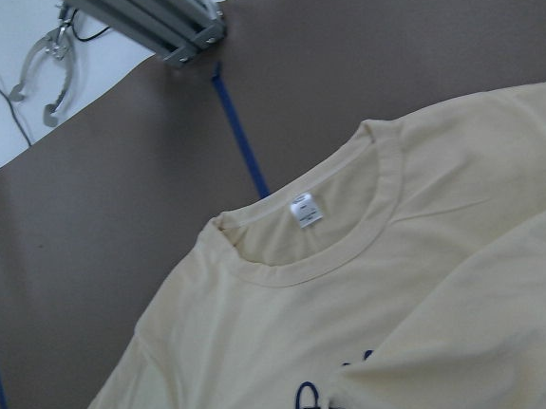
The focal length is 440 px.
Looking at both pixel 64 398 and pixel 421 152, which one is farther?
pixel 64 398

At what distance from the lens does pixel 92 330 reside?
476mm

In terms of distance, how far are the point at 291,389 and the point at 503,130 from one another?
266 millimetres

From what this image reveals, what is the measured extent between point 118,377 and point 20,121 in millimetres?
473

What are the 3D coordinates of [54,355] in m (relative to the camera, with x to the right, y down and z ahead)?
(-0.242, 0.167, 0.496)

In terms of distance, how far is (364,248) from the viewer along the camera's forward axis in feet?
1.168

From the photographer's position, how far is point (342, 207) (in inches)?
14.46

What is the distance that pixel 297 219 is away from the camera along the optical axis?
1.258 ft

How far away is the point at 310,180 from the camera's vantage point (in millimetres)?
382

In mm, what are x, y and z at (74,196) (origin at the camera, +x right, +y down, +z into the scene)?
(-224, -9, 502)

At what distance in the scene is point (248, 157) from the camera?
1.350 feet

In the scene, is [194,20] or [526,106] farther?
[194,20]

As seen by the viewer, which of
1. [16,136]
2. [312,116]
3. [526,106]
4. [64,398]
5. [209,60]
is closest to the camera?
[526,106]

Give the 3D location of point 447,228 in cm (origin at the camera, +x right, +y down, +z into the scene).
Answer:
(13.3, 1.8, 33.0)

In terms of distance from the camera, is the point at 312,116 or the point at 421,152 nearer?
the point at 421,152

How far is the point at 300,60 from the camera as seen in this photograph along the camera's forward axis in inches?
15.56

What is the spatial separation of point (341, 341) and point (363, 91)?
8.19 inches

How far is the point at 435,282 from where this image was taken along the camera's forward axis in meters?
0.330

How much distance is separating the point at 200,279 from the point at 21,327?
0.257 meters

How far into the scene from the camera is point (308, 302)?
0.372 metres

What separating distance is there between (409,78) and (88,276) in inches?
15.07

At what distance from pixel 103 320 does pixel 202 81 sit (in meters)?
0.270

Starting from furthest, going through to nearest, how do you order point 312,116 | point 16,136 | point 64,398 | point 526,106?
point 16,136
point 64,398
point 312,116
point 526,106
